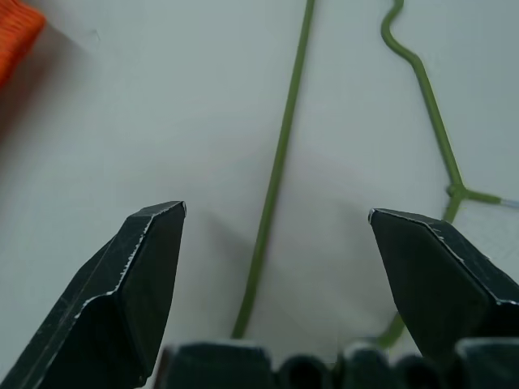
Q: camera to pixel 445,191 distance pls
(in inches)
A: The camera is 5.5 in from pixel 445,191.
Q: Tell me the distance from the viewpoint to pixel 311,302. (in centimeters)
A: I'd say 12.4 cm.
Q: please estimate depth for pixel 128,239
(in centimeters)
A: Depth: 6.7 cm.
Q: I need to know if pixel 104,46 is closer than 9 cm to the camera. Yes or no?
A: no
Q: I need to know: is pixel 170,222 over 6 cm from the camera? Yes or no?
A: yes
